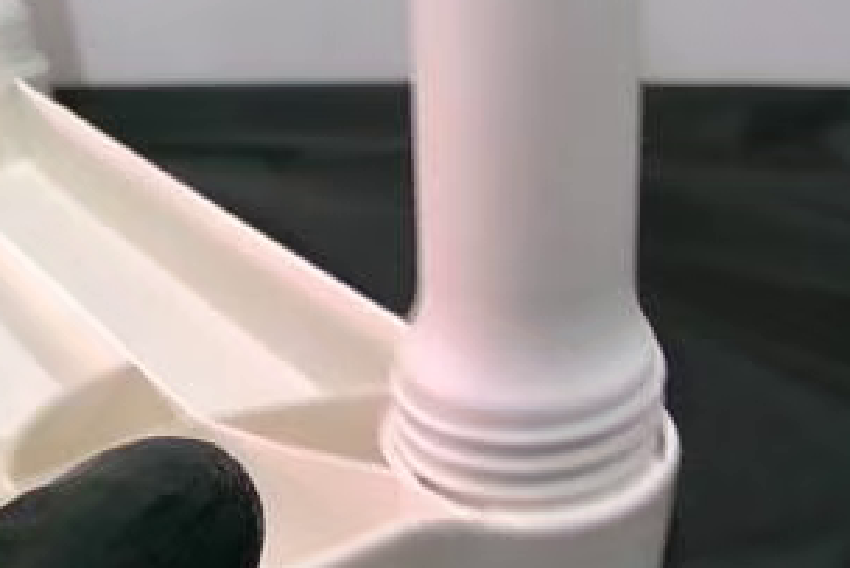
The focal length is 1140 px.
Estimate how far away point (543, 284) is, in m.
0.191
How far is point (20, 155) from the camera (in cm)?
44.3
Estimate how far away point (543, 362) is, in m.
0.196
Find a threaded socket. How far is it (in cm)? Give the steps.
Pixel: (527, 435)
Endpoints: (387, 447), (660, 420)
Size in the image = √((660 − 387)² + (447 − 420)²) = 274 px
Physical size ≈ 5.0 cm
Depth = focal length × physical size / size in the image = 1140 × 5.0 / 274 = 20.8 cm
